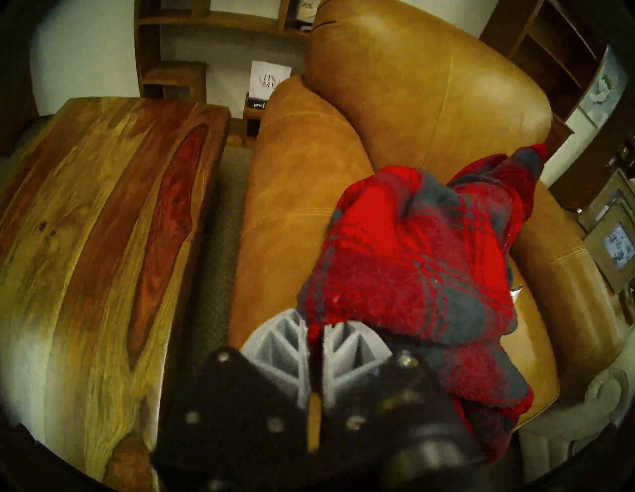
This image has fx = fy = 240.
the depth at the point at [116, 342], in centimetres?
About 33.3 centimetres from the camera.
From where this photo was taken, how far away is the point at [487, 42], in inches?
It's 44.1 inches away.
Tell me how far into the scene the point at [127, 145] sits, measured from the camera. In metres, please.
Approximately 0.576 metres.
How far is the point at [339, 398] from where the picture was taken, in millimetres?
I'd estimate 64 millimetres.
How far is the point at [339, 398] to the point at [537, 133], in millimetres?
That's roughly 925 millimetres.
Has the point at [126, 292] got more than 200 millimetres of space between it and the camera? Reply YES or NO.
YES
